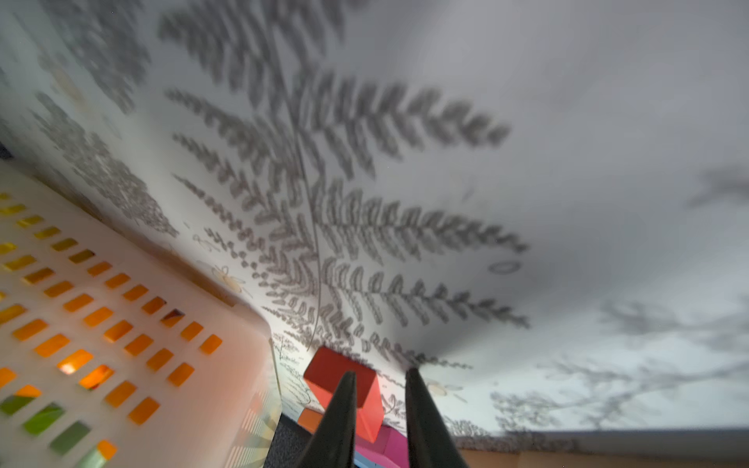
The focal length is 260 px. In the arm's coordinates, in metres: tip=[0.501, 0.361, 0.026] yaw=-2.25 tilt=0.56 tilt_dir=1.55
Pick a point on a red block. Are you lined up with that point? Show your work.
Red block: at (329, 366)
Where the gripper would land: (393, 355)
Gap right in the image: about -0.026 m
Gap up in the image: about -0.019 m
Image right, in the arm's axes = (cos(yaw), sin(yaw)) = (cos(-2.25), sin(-2.25)) = (-0.628, -0.778)
Image up, in the arm's axes = (-sin(yaw), cos(yaw)) = (0.778, -0.628)
Move = gap right * image right + gap up * image up = -0.026 * (-0.628, -0.778) + (-0.019) * (0.778, -0.628) = (0.002, 0.032) m
New position = tip + move = (0.501, 0.361) + (0.002, 0.032) = (0.503, 0.393) m
Length of the move = sqrt(0.002^2 + 0.032^2) = 0.032 m
Lined up (within 0.02 m)? 0.032 >= 0.02, so no
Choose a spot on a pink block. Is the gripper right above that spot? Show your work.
Pink block: at (386, 452)
Where the gripper would land: (393, 355)
Gap right in the image: about 0.007 m (measured in the arm's xy plane; from this camera angle, the point appears left of the landing spot)
Gap up in the image: about -0.101 m
Image right, in the arm's axes = (cos(yaw), sin(yaw)) = (cos(-2.25), sin(-2.25)) = (-0.628, -0.778)
Image up, in the arm's axes = (-sin(yaw), cos(yaw)) = (0.778, -0.628)
Move = gap right * image right + gap up * image up = 0.007 * (-0.628, -0.778) + (-0.101) * (0.778, -0.628) = (-0.083, 0.058) m
New position = tip + move = (0.501, 0.361) + (-0.083, 0.058) = (0.418, 0.419) m
Length of the move = sqrt((-0.083)^2 + 0.058^2) = 0.101 m
Lined up (within 0.02 m)? 0.101 >= 0.02, so no
